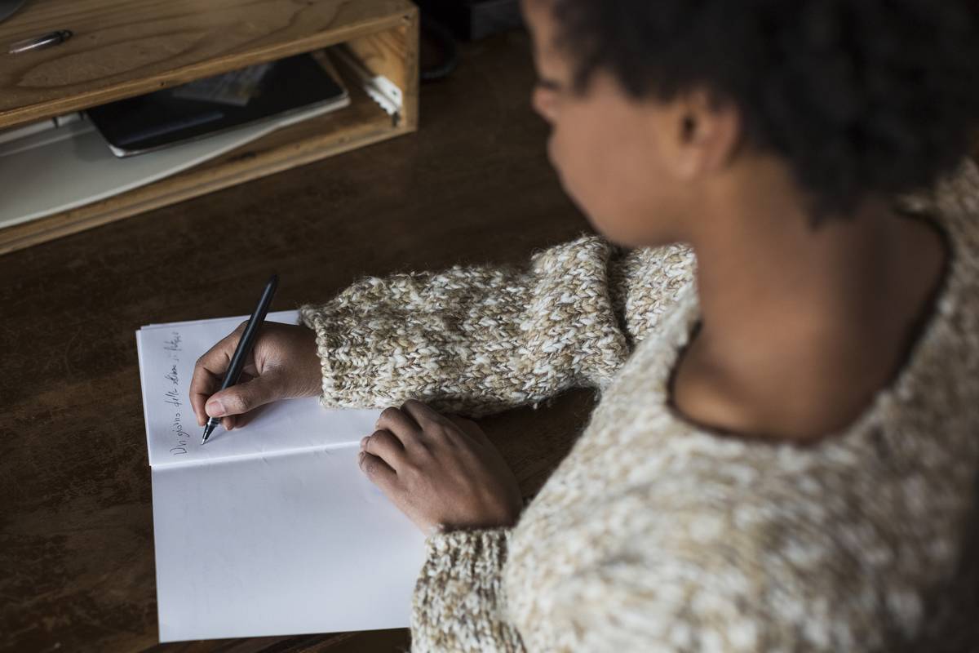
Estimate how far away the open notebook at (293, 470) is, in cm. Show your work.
Endpoints: (246, 316), (246, 637)
Real span ~ 22.9 cm
Span in the image = 637 - 316 = 321 px
Focal length ~ 980 px
Depth = focal length * real span / span in the image = 980 * 22.9 / 321 = 69.9 cm
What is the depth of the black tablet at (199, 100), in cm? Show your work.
Endpoints: (100, 134), (333, 77)
Real span ~ 24.6 cm
Span in the image = sqrt((333 - 100)**2 + (134 - 77)**2) = 240 px
Depth = focal length * real span / span in the image = 980 * 24.6 / 240 = 100.5 cm
